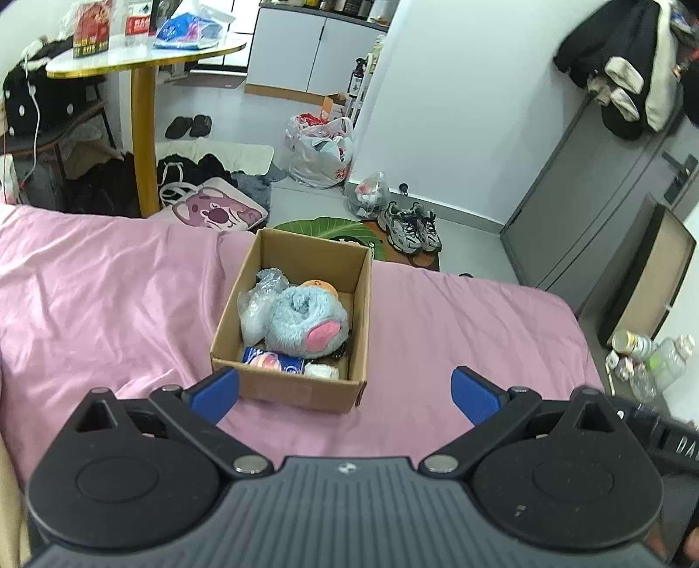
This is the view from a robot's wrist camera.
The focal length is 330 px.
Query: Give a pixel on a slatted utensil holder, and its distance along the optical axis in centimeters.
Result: can't see any slatted utensil holder
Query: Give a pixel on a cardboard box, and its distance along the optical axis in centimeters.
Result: column 288, row 385, 30 cm
